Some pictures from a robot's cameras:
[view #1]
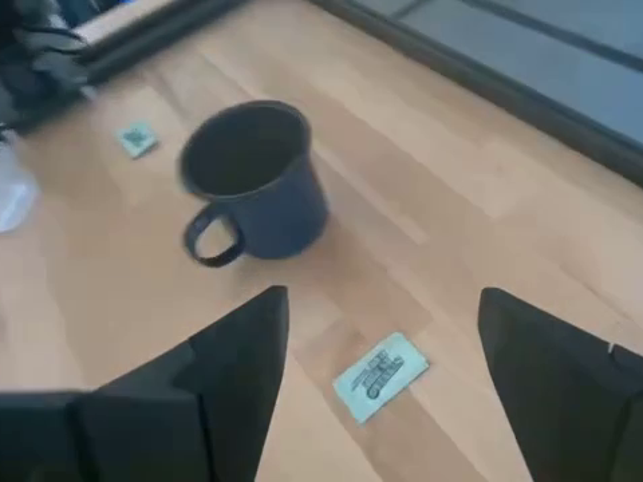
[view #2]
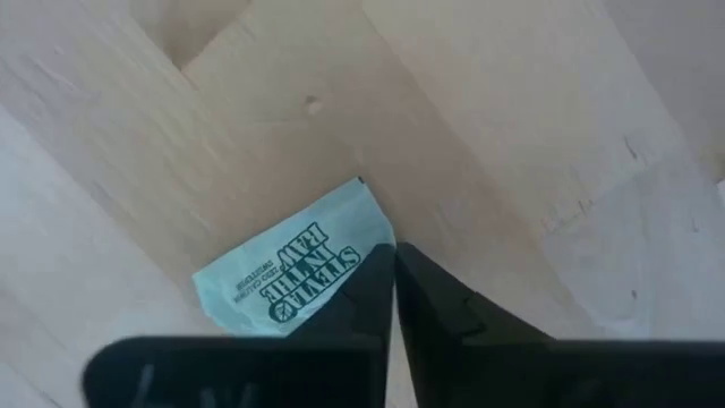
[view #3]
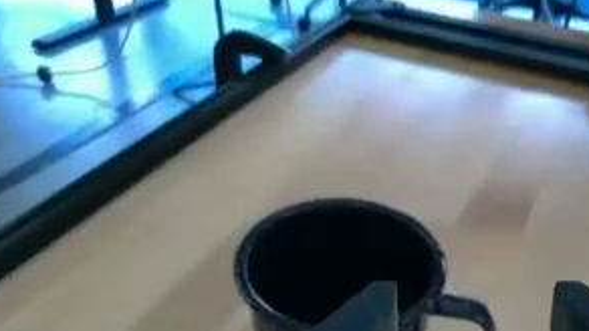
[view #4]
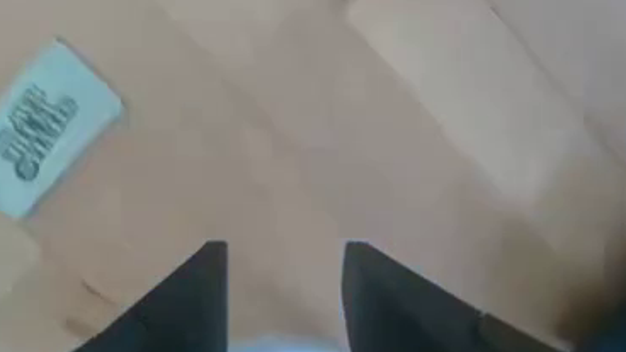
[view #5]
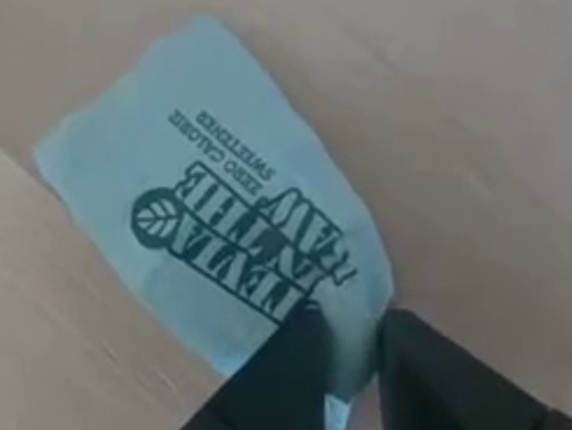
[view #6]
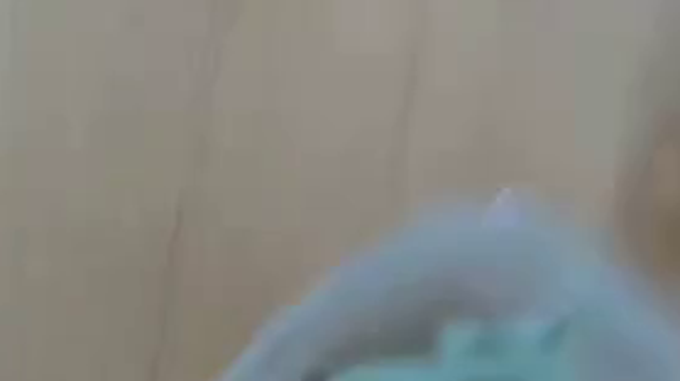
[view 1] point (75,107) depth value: 590 millimeters
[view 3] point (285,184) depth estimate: 534 millimeters
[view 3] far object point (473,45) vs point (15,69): Point (15,69)
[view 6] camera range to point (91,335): 175 millimeters
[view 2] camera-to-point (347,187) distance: 101 millimeters
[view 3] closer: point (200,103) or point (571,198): Point (571,198)
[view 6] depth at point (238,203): 175 millimeters
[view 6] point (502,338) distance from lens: 169 millimeters
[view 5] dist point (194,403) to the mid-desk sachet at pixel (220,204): 29 millimeters
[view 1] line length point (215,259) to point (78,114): 370 millimeters
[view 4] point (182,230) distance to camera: 206 millimeters
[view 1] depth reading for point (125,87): 591 millimeters
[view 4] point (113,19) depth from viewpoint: 190 millimeters
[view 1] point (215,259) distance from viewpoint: 354 millimeters
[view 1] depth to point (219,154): 360 millimeters
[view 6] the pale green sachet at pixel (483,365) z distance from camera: 168 millimeters
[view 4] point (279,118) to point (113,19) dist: 70 millimeters
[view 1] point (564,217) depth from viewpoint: 331 millimeters
